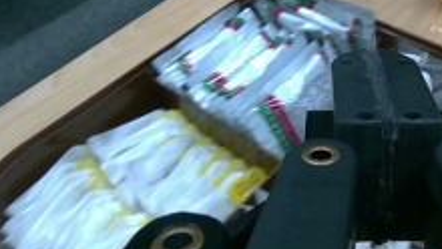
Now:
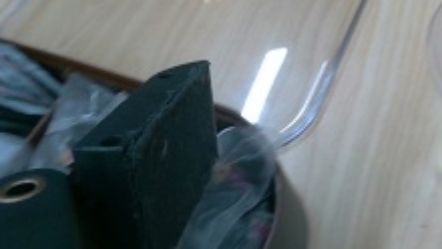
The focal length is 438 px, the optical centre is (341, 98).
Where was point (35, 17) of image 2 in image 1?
hidden
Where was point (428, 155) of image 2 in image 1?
out of view
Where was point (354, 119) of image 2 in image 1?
out of view
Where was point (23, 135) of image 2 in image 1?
hidden
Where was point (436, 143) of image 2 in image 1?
out of view
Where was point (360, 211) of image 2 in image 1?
out of view
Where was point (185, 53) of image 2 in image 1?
hidden
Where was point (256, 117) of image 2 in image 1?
out of view
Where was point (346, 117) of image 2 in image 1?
out of view
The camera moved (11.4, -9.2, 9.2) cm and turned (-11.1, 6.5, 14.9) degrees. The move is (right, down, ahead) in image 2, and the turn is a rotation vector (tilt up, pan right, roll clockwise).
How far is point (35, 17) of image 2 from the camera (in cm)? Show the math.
Match in image 1: hidden, so can't triangulate
Depth ≈ 31.0 cm
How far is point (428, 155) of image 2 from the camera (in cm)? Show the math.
Match in image 1: out of view, so can't triangulate
Depth ≈ 22.6 cm
